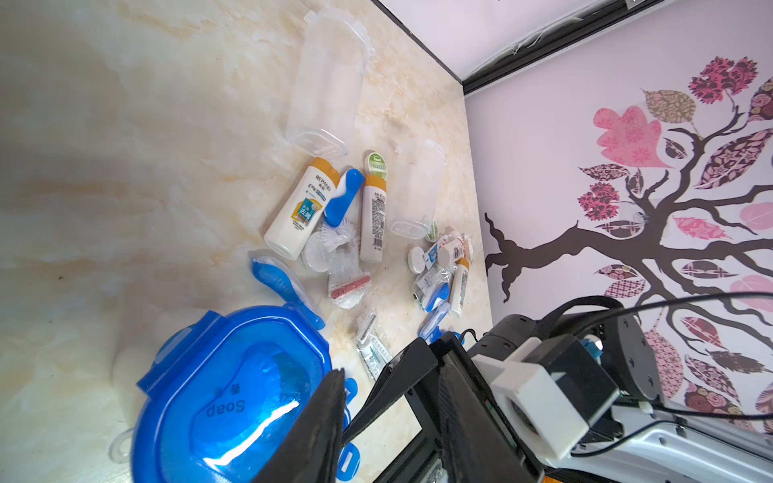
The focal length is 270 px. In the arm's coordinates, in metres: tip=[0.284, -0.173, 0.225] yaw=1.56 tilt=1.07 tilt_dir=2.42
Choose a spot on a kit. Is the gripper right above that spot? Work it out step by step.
Kit: pixel (226, 407)
Where the gripper would land: (282, 360)
Offset right in the image ≈ -0.025 m
Offset up in the image ≈ -0.015 m
Image right, in the arm's axes = (cos(yaw), sin(yaw)) = (cos(1.56), sin(1.56)) = (0.011, 1.000)
Image up, in the arm's axes = (-sin(yaw), cos(yaw)) = (-1.000, 0.011)
Move = offset right * image right + offset up * image up = -0.025 * (0.011, 1.000) + (-0.015) * (-1.000, 0.011) = (0.015, -0.025) m
New position = tip + move = (0.284, -0.173) + (0.015, -0.025) = (0.299, -0.198) m
Distance to move = sqrt(0.015^2 + (-0.025)^2) = 0.029 m
Lined up (within 0.02 m)? 0.029 >= 0.02, so no
